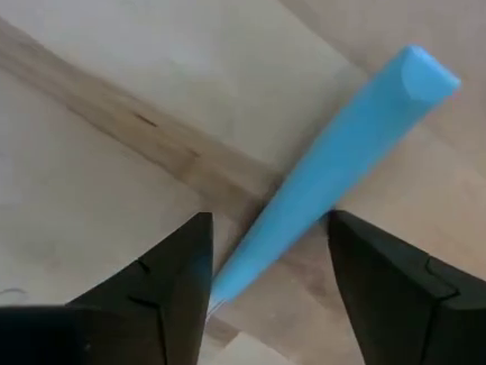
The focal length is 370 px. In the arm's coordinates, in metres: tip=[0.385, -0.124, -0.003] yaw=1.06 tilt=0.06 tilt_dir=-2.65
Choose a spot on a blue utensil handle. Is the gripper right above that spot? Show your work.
Blue utensil handle: pixel (337, 162)
Where the gripper would land: (279, 231)
Error right in the image ~ 0.014 m
Error up in the image ~ 0.025 m
Image right, in the arm's axes = (cos(yaw), sin(yaw)) = (cos(1.06), sin(1.06)) = (0.489, 0.872)
Image up, in the arm's axes = (-sin(yaw), cos(yaw)) = (-0.872, 0.489)
Move = error right * image right + error up * image up = 0.014 * (0.489, 0.872) + 0.025 * (-0.872, 0.489) = (-0.015, 0.024) m
Goal = tip + move = (0.385, -0.124) + (-0.015, 0.024) = (0.370, -0.100) m
Distance to move = sqrt((-0.015)**2 + 0.024**2) = 0.028 m
Lined up (within 0.02 m)? 0.028 >= 0.02, so no
